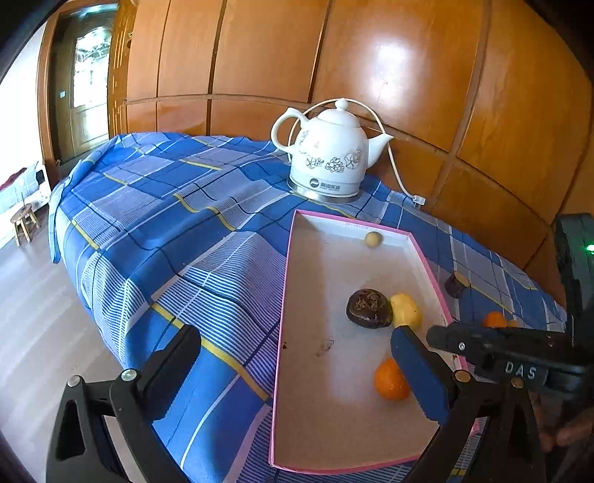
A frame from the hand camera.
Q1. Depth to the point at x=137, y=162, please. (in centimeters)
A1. 47.7

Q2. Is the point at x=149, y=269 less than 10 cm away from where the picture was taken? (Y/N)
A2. N

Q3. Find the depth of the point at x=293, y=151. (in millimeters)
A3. 403

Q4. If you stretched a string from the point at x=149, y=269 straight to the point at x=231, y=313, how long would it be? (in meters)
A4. 0.109

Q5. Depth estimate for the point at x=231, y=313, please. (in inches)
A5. 7.4

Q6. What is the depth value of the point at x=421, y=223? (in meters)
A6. 0.431

